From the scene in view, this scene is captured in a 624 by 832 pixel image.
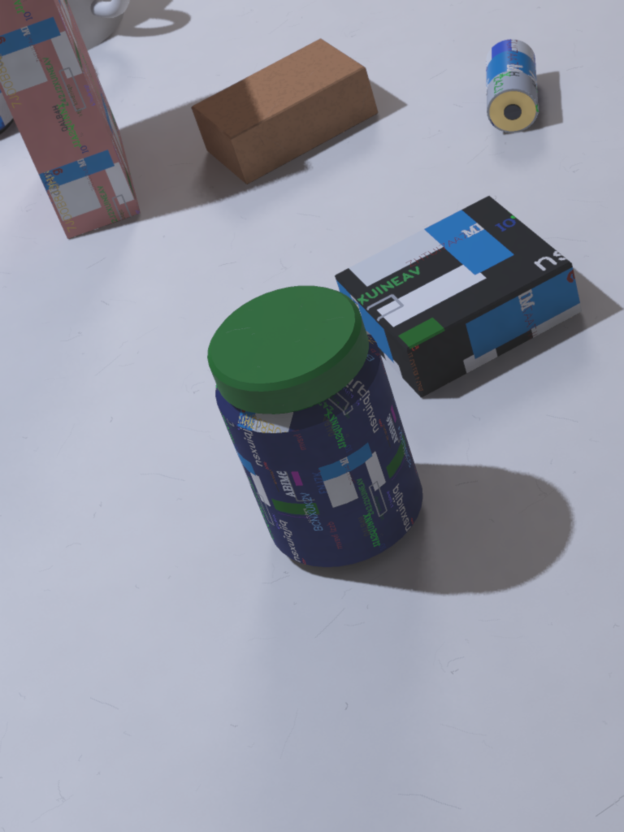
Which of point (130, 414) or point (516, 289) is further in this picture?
point (130, 414)

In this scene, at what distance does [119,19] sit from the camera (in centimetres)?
105.2

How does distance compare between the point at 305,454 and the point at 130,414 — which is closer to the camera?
the point at 305,454

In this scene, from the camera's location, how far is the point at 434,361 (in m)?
0.69

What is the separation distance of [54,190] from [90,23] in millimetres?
217

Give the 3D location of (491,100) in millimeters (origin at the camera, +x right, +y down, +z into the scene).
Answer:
(91, -159, 824)

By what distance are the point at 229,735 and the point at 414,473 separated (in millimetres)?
126

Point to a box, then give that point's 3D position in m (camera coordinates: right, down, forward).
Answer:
[461,294], at (0.064, -0.052, 0.702)

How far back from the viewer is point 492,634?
596mm

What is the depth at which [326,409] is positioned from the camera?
23.11 inches

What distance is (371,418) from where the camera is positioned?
60.0 cm

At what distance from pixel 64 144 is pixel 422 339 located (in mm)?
255

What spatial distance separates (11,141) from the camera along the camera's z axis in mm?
973

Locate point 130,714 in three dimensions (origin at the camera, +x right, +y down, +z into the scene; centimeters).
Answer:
(-6.8, 11.2, 61.4)

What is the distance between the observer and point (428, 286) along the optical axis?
712 millimetres

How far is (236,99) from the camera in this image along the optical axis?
34.51 inches

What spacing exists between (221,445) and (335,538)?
109 millimetres

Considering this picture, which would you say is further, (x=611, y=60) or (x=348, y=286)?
(x=611, y=60)
